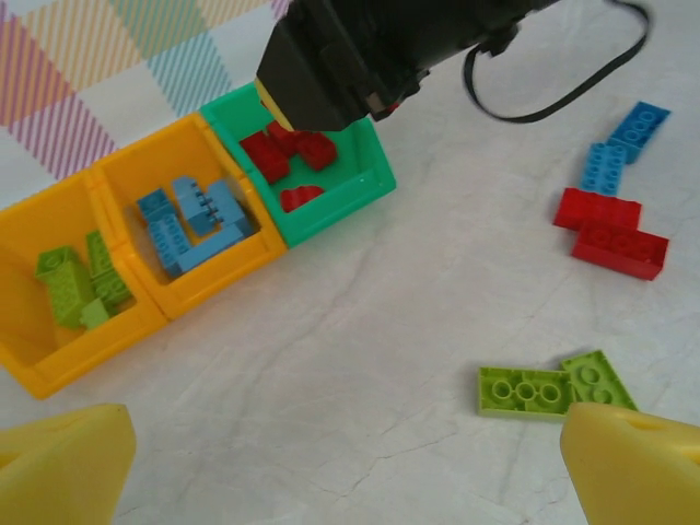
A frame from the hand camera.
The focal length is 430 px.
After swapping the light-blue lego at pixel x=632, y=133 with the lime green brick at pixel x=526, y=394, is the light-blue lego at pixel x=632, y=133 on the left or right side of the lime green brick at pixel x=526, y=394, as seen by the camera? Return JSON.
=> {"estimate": "left"}
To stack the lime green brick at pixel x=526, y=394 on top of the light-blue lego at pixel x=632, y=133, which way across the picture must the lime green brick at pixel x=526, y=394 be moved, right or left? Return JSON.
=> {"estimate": "right"}
